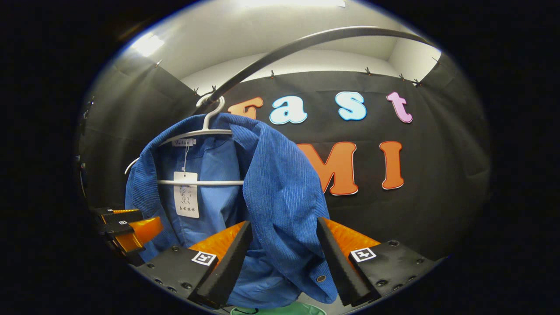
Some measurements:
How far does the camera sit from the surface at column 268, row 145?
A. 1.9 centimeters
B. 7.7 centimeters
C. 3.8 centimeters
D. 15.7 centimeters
D.
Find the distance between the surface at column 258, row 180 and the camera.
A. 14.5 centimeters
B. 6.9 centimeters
A.
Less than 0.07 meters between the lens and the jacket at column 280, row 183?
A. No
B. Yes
A.
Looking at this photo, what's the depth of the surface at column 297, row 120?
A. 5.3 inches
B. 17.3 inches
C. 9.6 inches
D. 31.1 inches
D.
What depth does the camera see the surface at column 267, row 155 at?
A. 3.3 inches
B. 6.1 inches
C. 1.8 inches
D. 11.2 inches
B.
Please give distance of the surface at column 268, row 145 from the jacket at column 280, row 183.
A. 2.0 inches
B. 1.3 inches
A.
